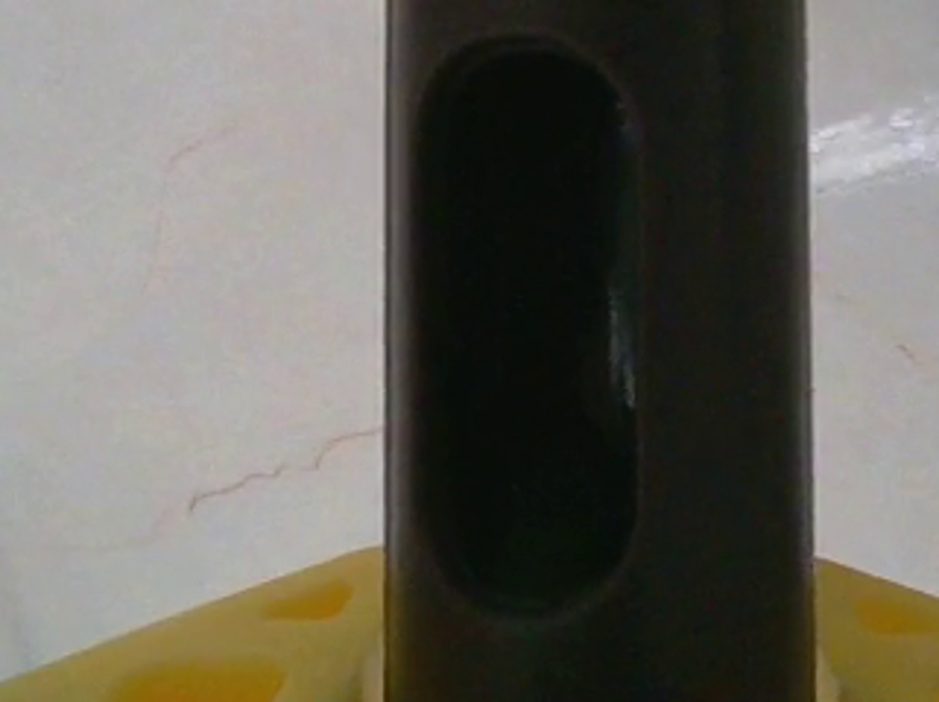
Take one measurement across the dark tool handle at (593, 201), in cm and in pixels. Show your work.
Physical span ≈ 2.2 cm
Edges: (387, 201), (808, 201)
Span in pixels = 808 − 387 = 421 px
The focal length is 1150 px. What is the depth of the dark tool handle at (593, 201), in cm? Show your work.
Depth = focal length × physical span ÷ span in pixels = 1150 × 2.2 ÷ 421 = 6.0 cm
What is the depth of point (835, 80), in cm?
15.7
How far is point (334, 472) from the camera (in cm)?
24.4
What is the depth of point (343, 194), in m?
0.20
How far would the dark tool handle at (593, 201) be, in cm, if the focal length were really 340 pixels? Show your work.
Depth = focal length × physical span ÷ span in pixels = 340 × 2.2 ÷ 421 = 1.8 cm
